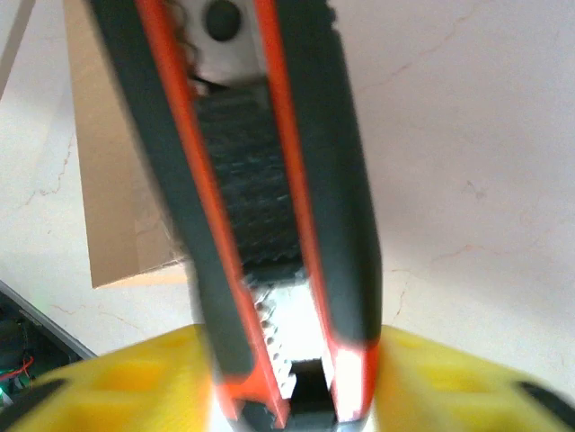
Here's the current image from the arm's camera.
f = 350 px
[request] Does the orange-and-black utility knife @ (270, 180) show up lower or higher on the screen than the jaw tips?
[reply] Higher
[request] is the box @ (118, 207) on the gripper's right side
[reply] No
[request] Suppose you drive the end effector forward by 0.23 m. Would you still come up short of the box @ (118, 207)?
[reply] No
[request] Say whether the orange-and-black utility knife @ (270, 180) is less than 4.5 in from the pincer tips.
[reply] Yes
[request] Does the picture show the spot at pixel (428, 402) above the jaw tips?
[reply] No
